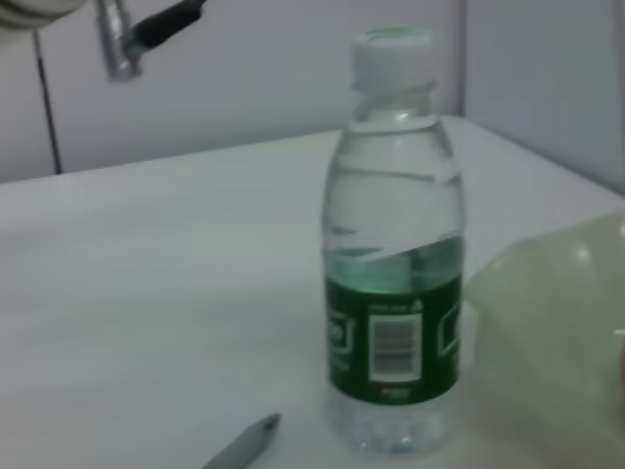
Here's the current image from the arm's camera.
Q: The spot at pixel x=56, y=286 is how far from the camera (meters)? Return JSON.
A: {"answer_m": 0.604}
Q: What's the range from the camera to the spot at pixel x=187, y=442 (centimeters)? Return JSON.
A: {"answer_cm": 44.4}
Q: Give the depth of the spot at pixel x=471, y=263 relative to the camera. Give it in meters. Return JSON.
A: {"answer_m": 0.607}
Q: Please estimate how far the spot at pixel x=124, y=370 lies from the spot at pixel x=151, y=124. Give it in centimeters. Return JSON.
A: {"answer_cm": 36.5}
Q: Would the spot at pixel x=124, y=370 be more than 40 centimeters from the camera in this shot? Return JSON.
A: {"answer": true}
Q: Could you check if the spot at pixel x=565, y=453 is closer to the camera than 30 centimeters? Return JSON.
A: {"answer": false}
